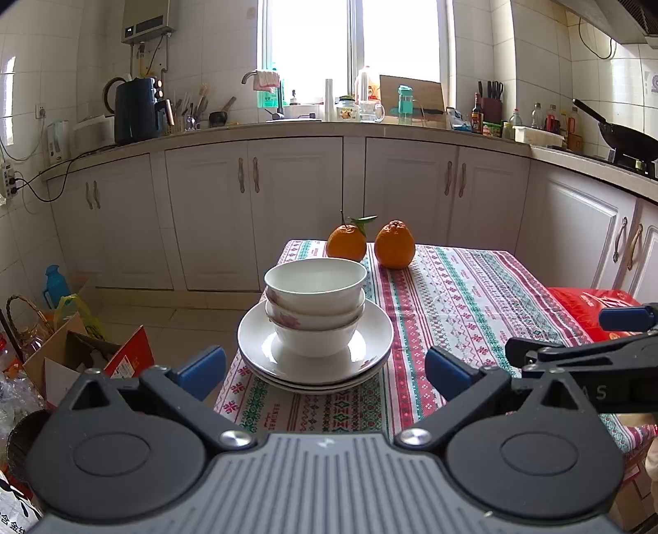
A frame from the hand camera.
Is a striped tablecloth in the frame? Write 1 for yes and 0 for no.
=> 1
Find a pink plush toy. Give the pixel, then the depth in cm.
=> I don't see the pink plush toy anywhere in the frame.
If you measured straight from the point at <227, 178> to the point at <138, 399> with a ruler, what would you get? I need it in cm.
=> Estimated: 119.9 cm.
